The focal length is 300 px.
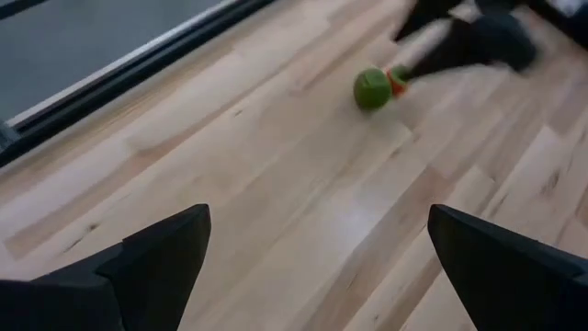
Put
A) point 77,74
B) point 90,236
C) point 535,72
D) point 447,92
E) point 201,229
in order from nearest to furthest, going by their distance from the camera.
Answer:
point 201,229 < point 90,236 < point 447,92 < point 535,72 < point 77,74

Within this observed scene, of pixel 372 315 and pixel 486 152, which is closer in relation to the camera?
pixel 372 315

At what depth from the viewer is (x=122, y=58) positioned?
0.365 meters

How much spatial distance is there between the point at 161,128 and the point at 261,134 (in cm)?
11.6

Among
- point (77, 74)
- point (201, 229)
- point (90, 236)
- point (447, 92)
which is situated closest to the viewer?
point (201, 229)

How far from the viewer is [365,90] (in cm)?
36.7

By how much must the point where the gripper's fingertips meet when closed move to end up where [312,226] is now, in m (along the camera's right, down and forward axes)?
(0.009, 0.046, 0.224)

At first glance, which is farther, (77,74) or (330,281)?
(77,74)

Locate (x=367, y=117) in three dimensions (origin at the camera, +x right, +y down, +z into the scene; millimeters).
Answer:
(94, -67, 394)

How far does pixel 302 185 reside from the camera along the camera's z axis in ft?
1.143

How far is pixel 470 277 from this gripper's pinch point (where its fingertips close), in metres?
0.049

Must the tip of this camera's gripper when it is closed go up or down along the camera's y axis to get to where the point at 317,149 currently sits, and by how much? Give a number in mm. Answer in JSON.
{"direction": "up", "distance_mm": 42}

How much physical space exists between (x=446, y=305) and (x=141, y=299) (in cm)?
34.8

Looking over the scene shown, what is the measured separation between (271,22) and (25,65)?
57.65 inches

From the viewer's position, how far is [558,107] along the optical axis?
1.486 feet

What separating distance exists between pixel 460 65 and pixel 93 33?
168.1 centimetres

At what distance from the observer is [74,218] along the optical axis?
0.300 meters

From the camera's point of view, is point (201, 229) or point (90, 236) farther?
point (90, 236)

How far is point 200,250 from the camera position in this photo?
0.098 meters

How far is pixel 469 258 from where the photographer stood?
86mm

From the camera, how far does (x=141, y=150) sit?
13.15 inches

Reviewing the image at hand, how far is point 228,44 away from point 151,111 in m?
0.137

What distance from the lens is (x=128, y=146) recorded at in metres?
0.333

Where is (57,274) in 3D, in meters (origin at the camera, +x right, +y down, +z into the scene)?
(-0.048, 0.021, 0.060)

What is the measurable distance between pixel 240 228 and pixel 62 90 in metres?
0.260

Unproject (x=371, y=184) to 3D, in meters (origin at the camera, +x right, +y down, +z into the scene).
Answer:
(0.092, 0.020, 0.361)

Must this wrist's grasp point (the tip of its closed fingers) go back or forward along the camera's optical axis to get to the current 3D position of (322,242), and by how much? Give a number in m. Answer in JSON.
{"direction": "forward", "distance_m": 0.219}
